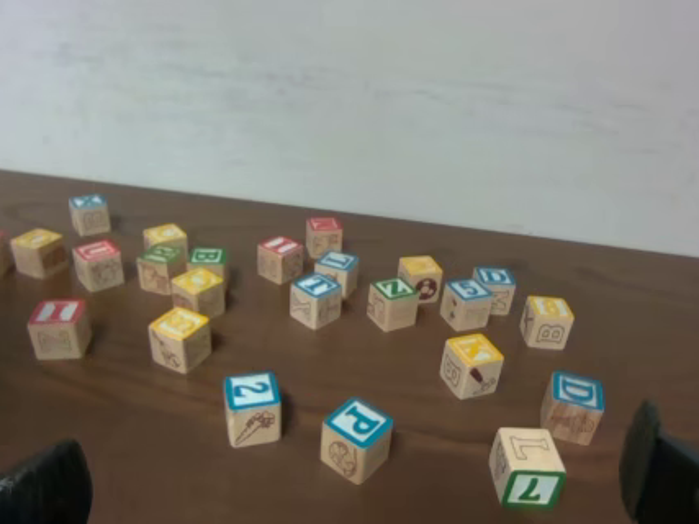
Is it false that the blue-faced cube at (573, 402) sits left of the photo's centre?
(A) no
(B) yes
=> (B) yes
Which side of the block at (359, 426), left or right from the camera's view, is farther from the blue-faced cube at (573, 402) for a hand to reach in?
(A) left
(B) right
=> (A) left
